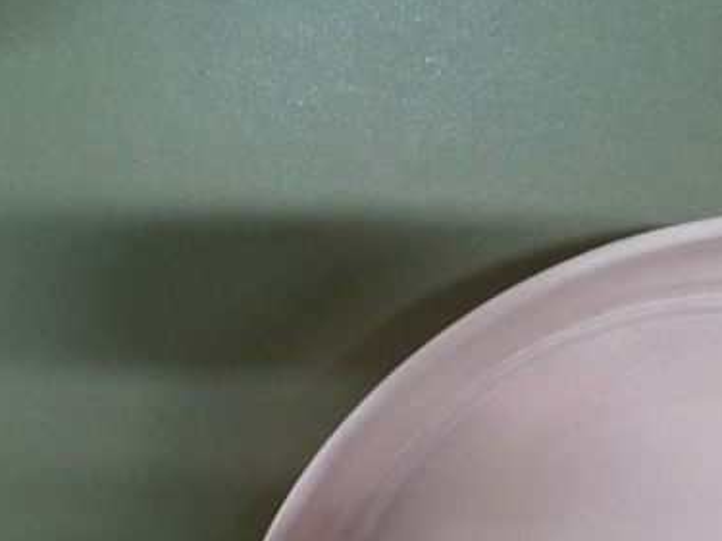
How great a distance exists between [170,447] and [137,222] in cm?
4.5

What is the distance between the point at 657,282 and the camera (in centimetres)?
13.7

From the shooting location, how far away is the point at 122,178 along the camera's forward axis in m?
0.140

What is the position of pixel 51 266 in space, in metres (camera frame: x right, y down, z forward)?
(-0.059, -0.001, 0.141)

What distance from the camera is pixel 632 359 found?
0.143 metres

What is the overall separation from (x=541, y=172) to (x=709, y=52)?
37 millimetres

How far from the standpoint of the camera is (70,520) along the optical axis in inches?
5.81

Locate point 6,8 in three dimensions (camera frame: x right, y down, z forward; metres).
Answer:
(-0.063, -0.046, 0.135)

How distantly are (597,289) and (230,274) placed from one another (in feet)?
0.223

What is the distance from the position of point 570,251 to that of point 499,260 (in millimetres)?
14

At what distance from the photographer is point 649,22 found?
14.0 cm

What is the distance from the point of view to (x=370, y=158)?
0.463 feet

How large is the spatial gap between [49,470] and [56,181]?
2.27 inches

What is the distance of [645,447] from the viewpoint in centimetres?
14.7

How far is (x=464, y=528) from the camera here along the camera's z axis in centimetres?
14.7

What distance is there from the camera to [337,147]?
14.1cm

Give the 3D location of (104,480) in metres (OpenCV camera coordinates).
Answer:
(-0.052, 0.043, 0.147)

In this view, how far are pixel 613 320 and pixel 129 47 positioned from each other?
102mm
